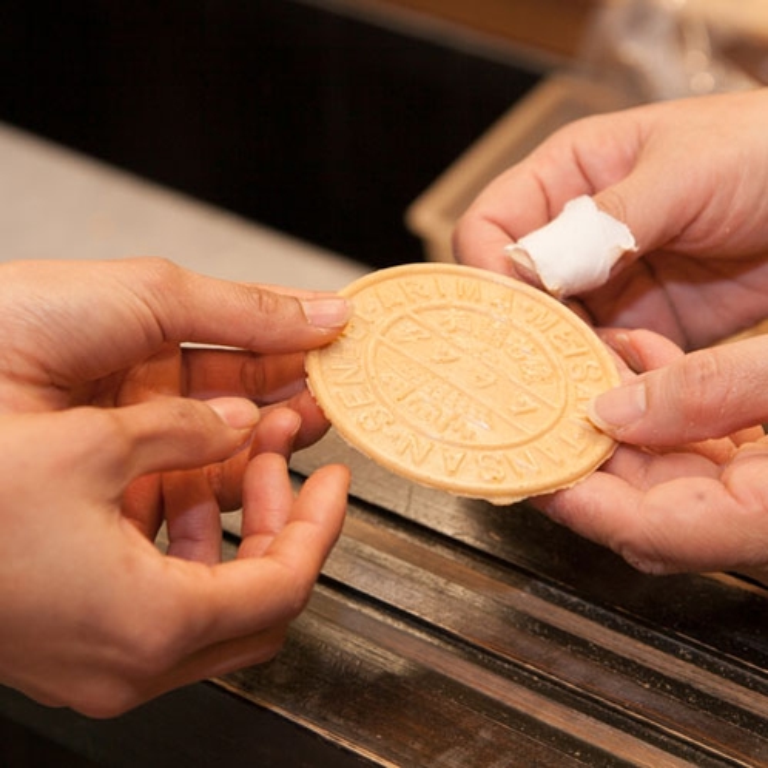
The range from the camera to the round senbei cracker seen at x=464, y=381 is 17 inches.
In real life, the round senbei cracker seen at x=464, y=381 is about 4 inches long.
